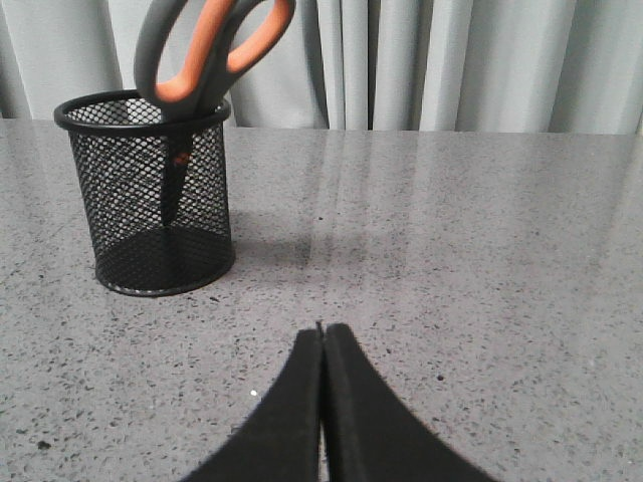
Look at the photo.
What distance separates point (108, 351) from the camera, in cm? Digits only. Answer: 23.3
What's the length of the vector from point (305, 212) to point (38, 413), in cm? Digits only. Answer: 22.3
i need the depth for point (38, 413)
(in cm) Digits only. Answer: 19.9
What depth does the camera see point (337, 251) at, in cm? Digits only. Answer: 32.3
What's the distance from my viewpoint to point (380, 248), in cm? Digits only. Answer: 32.9
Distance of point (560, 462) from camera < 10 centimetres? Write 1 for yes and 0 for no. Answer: 0
